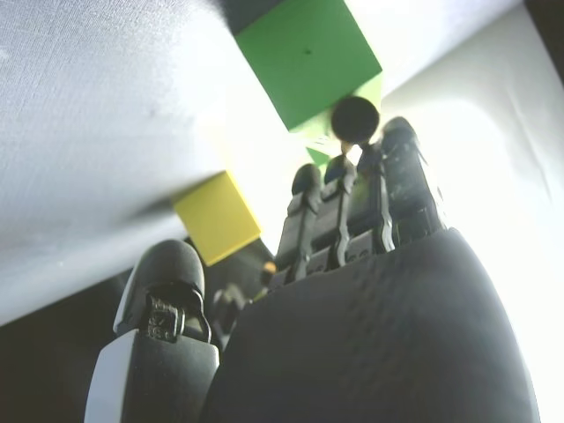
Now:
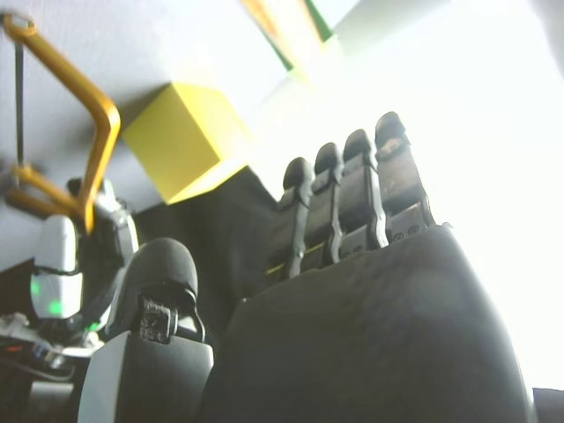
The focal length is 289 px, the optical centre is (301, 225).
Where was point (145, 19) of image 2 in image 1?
[235, 139]
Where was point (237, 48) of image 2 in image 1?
[276, 147]
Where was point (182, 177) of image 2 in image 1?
[225, 244]
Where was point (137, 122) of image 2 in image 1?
[188, 198]
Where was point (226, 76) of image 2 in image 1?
[261, 163]
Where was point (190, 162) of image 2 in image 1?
[234, 233]
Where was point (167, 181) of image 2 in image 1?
[210, 247]
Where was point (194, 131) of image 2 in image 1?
[241, 209]
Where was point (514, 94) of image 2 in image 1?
[476, 187]
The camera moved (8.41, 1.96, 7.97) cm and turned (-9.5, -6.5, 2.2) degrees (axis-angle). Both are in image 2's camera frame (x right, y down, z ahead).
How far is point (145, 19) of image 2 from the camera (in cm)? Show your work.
In image 1: (235, 139)
Lens distortion: small
Corrected for the turn = (235, 139) rotated by (9.5, 6.5, -2.2) degrees = (261, 88)
Shift in x = 261 − 145 = 116 px
Pixels from centre = 261 − 301 = -40 px
Depth = (focal length × move right − pixels from centre × move ahead) ÷ shift = (289 × 8.41 − (-40) × 7.97) ÷ 116 = (2430.49 − (-318.8)) ÷ 116 = 2749.29 ÷ 116 = 23.7 cm
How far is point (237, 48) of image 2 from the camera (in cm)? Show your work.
In image 1: (276, 147)
Lens distortion: small
Corrected for the turn = (276, 147) rotated by (9.5, 6.5, -2.2) degrees = (304, 94)
Shift in x = 304 − 237 = 67 px
Pixels from centre = 304 − 301 = 3 px
Depth = (focal length × move right − pixels from centre × move ahead) ÷ shift = (289 × 8.41 − 3 × 7.97) ÷ 67 = (2430.49 − 23.91) ÷ 67 = 2406.58 ÷ 67 = 35.9 cm
